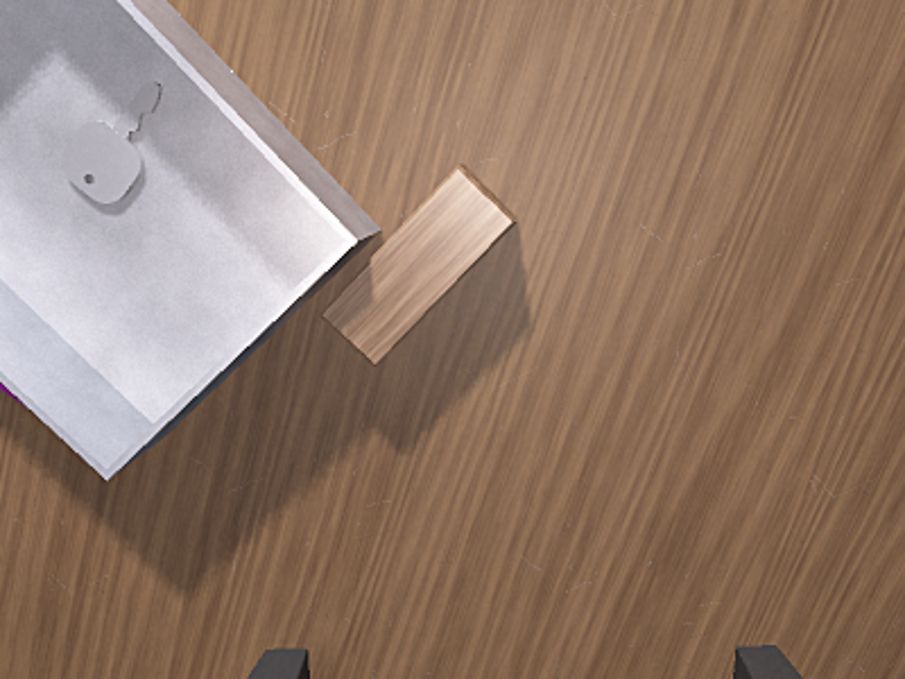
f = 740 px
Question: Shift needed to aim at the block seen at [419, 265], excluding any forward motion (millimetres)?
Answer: 32 millimetres to the left / 76 millimetres up

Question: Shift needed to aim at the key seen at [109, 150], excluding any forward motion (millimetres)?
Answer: 154 millimetres to the left / 117 millimetres up

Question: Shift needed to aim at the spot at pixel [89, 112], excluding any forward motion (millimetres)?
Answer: 163 millimetres to the left / 131 millimetres up

